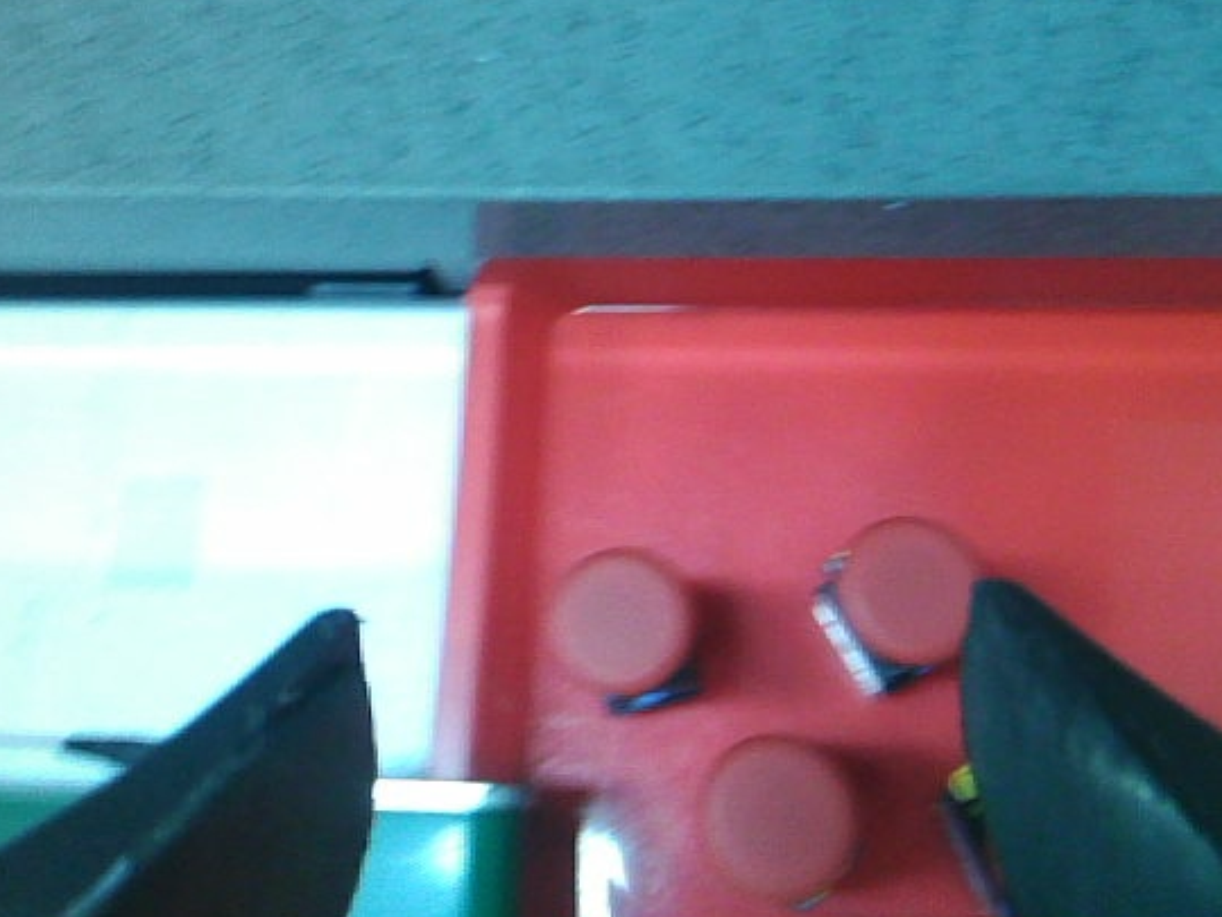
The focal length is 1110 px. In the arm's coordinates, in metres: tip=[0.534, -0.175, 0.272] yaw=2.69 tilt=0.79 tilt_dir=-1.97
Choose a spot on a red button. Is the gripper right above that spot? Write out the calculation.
Red button: at (623, 619)
Where the gripper would land: (722, 799)
Offset right in the image: about -0.023 m
Offset up in the image: about 0.043 m
Image right, in the arm's axes = (cos(yaw), sin(yaw)) = (cos(2.69), sin(2.69)) = (-0.900, 0.436)
Image up, in the arm's axes = (-sin(yaw), cos(yaw)) = (-0.436, -0.900)
Move = offset right * image right + offset up * image up = -0.023 * (-0.900, 0.436) + 0.043 * (-0.436, -0.900) = (0.002, -0.049) m
Goal = tip + move = (0.534, -0.175) + (0.002, -0.049) = (0.536, -0.224) m
Distance to move = sqrt(0.002^2 + (-0.049)^2) = 0.049 m
Lined up (within 0.02 m)? 0.049 >= 0.02, so no
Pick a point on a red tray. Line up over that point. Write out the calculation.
Red tray: at (1146, 435)
Where the gripper would land: (722, 799)
Offset right in the image: about 0.142 m
Offset up in the image: about 0.113 m
Image right, in the arm's axes = (cos(yaw), sin(yaw)) = (cos(2.69), sin(2.69)) = (-0.900, 0.436)
Image up, in the arm's axes = (-sin(yaw), cos(yaw)) = (-0.436, -0.900)
Move = offset right * image right + offset up * image up = 0.142 * (-0.900, 0.436) + 0.113 * (-0.436, -0.900) = (-0.177, -0.040) m
Goal = tip + move = (0.534, -0.175) + (-0.177, -0.040) = (0.357, -0.215) m
Distance to move = sqrt((-0.177)^2 + (-0.040)^2) = 0.181 m
Already lined up (within 0.02 m)? 0.181 >= 0.02, so no
